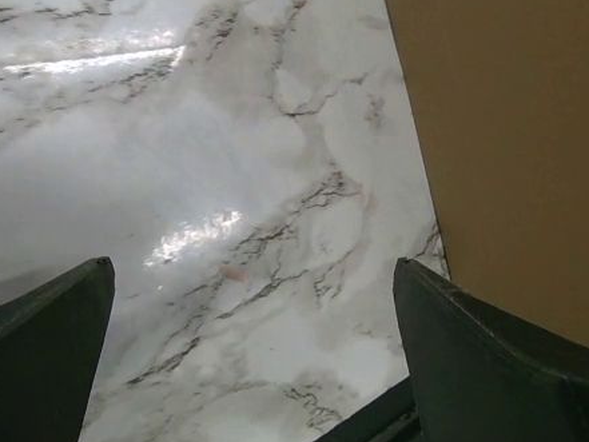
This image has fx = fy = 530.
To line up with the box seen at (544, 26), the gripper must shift right.
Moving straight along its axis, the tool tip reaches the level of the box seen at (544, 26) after 82 millimetres.
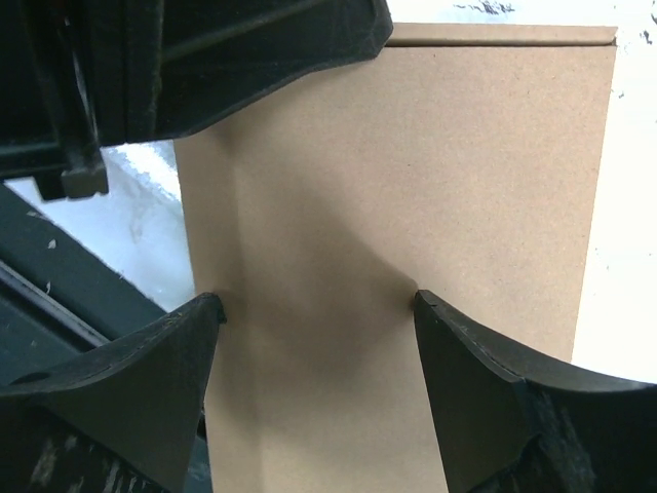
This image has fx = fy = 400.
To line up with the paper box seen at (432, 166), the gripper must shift right.
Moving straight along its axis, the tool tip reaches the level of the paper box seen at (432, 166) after 30 millimetres.
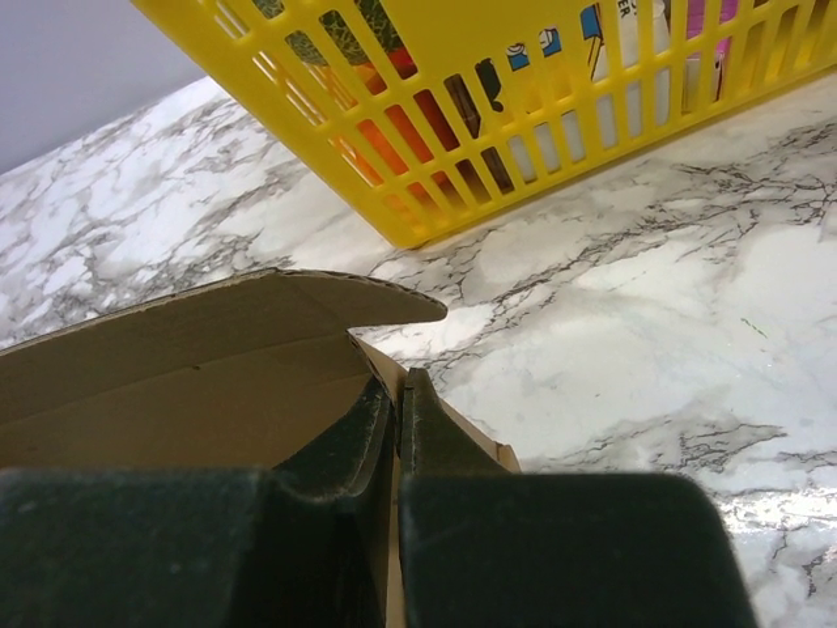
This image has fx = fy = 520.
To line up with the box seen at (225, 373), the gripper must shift left.
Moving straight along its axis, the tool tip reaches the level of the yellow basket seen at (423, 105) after 152 millimetres.
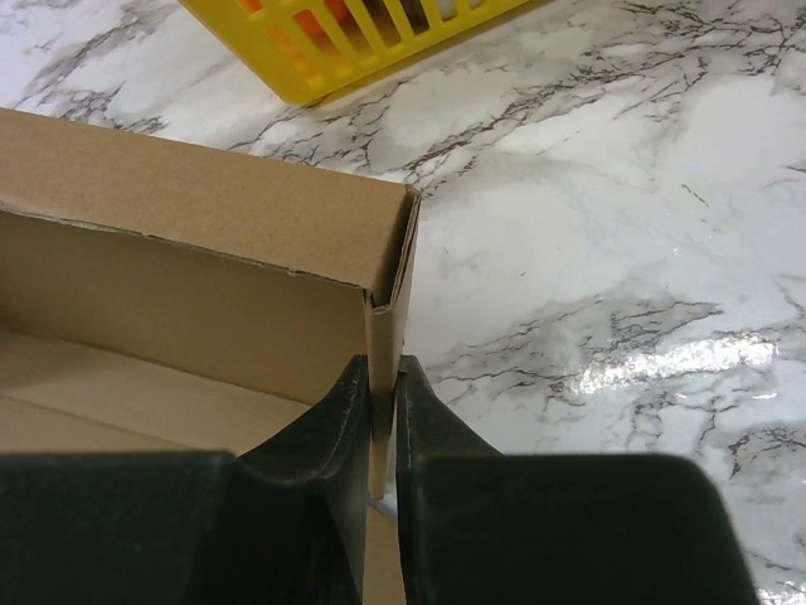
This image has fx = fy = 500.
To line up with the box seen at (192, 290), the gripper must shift left.
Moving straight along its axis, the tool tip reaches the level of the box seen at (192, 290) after 30 millimetres.
